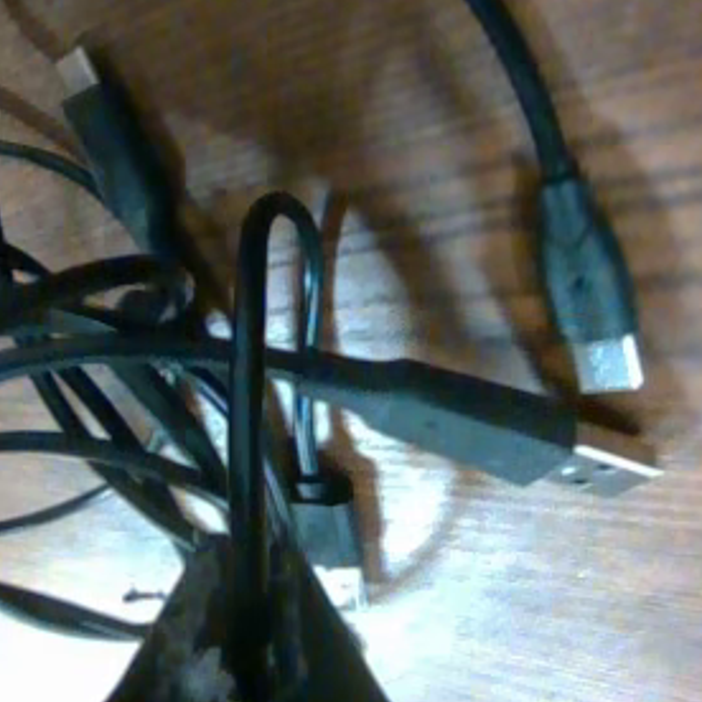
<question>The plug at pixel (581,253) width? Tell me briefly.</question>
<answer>The plug at pixel (581,253) is approximately 10mm in width.</answer>
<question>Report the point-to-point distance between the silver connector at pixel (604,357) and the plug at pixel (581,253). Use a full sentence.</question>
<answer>The straight-line distance between the silver connector at pixel (604,357) and the plug at pixel (581,253) is 17mm.</answer>
